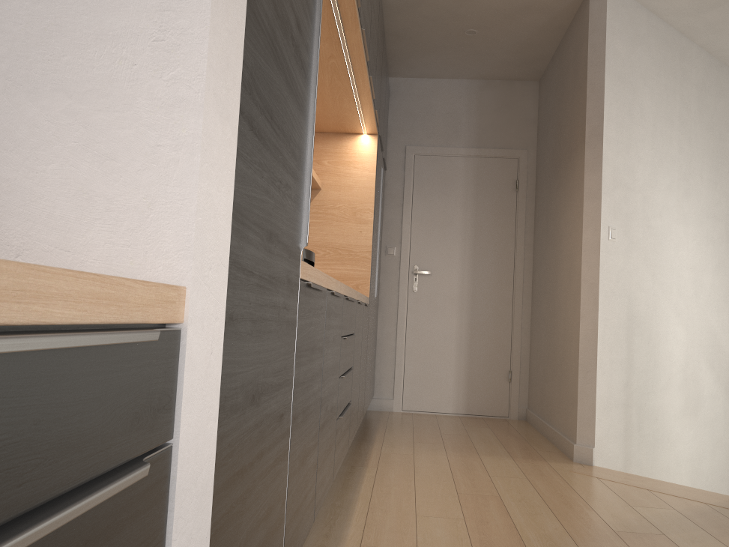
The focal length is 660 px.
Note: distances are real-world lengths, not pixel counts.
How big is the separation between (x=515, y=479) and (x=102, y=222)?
280 centimetres

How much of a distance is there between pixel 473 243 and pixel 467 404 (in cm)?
126

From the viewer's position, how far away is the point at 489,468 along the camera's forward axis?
3.37m

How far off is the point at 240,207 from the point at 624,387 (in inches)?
133

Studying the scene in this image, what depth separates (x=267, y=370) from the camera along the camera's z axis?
120 cm

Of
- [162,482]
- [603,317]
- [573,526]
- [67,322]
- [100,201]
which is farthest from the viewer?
[603,317]

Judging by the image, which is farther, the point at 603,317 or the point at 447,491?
the point at 603,317

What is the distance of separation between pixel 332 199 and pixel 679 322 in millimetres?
2362

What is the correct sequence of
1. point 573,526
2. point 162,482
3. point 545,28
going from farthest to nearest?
point 545,28
point 573,526
point 162,482

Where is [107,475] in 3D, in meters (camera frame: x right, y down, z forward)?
(-0.22, 0.18, 0.58)

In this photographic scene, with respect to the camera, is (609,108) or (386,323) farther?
(386,323)

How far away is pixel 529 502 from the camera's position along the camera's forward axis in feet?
9.07

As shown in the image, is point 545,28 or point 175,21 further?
point 545,28

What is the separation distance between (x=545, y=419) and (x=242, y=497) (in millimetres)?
3769

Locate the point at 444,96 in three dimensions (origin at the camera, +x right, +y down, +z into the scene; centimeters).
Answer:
(65, -144, 540)

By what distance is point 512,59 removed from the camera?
495cm

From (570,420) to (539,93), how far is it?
272 centimetres

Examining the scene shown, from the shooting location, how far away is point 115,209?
2.50 feet

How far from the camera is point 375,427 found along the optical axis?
444 centimetres

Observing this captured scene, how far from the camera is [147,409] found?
0.65 meters

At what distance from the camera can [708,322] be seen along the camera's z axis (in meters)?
4.57

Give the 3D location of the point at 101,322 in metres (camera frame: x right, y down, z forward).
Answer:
(-0.22, 0.04, 0.55)

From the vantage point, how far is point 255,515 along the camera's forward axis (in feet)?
3.82
